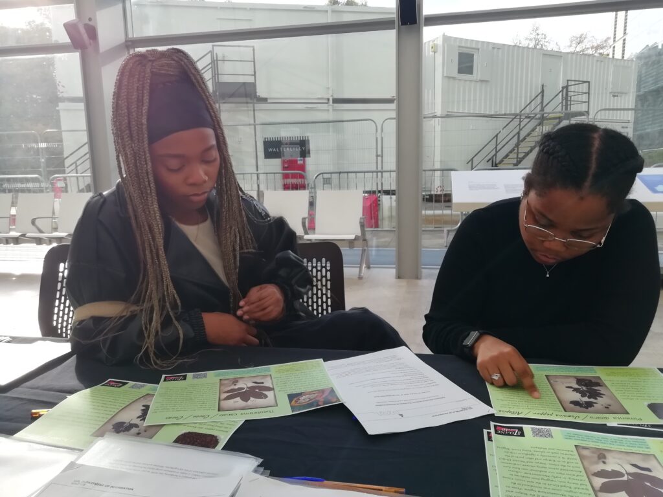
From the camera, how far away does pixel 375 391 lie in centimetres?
81

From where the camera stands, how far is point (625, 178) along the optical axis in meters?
0.98

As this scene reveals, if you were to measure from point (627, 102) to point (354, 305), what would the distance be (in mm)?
2822

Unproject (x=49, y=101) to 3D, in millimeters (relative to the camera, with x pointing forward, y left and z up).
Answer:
(4508, 2744, 1433)

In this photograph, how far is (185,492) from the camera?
0.52 m

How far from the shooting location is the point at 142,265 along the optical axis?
1.08m

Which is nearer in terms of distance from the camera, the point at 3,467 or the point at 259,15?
the point at 3,467

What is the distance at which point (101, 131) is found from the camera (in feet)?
13.4

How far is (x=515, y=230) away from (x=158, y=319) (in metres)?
0.92

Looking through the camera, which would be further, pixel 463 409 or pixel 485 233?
pixel 485 233

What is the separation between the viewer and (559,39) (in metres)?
3.74

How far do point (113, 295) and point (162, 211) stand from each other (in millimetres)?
224

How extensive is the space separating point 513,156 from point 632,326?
10.6 ft

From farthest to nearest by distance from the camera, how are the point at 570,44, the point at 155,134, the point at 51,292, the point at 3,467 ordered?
the point at 570,44
the point at 51,292
the point at 155,134
the point at 3,467

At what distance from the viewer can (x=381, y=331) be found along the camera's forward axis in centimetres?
118

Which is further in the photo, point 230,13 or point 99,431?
point 230,13

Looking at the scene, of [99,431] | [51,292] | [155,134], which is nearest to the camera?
[99,431]

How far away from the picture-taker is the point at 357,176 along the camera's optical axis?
4555mm

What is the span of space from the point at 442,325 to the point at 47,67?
4.84m

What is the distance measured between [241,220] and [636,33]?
3919 millimetres

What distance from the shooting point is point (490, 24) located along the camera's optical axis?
3787 millimetres

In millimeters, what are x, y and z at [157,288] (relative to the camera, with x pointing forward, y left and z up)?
(1071, 402, -92)

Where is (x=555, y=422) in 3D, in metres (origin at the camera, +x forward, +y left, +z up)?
(0.71, -0.34, -0.27)
